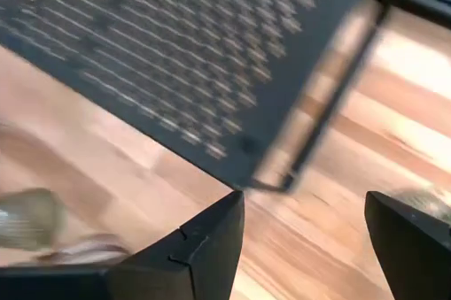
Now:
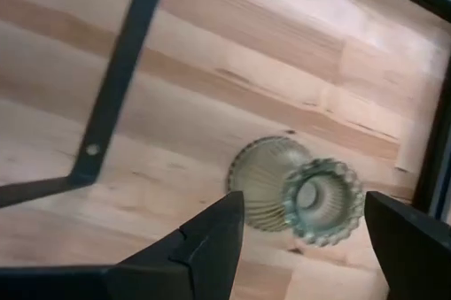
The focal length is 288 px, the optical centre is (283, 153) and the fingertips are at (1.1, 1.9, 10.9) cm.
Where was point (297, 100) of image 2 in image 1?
[446, 164]
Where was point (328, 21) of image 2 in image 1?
out of view
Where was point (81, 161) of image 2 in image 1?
[285, 179]
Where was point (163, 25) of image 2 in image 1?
[354, 100]
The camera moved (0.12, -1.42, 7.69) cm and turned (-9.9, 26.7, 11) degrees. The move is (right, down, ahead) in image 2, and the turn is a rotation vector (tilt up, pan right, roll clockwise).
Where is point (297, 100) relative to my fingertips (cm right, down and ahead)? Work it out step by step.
Match in image 1: (446, 164)
Lens distortion: small
Corrected for the turn = (446, 164) rotated by (9.9, -26.7, -11) degrees = (293, 99)
Shift in x = 293 − 297 = -4 px, too small to triangulate
Depth by eye ≈ 21.7 cm
Right of the camera = (x − centre x) × depth ÷ focal length = (297 − 283) × 21.7 ÷ 288 = 1.1 cm
Down from the camera = (y − centre y) × depth ÷ focal length = (100 − 153) × 21.7 ÷ 288 = -4.0 cm
From the fingertips = (right, down, depth) − fingertips = (1.1, -4.0, 21.7) − (1.1, 1.9, 10.9) = (0.0, -5.9, 10.8) cm
If I closed now, would that point be between the fingertips? no
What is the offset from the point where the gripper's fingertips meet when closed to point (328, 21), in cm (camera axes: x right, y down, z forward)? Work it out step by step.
Match in image 1: out of view, so can't triangulate
Depth by eye ≈ 22.4 cm
Right of the camera = (x − centre x) × depth ÷ focal length = (328 − 283) × 22.4 ÷ 288 = 3.5 cm
Down from the camera = (y − centre y) × depth ÷ focal length = (21 − 153) × 22.4 ÷ 288 = -10.3 cm
From the fingertips = (right, down, depth) − fingertips = (3.5, -10.3, 22.4) − (1.1, 1.9, 10.9) = (2.4, -12.2, 11.5) cm
If I closed now, would that point be between the fingertips? no
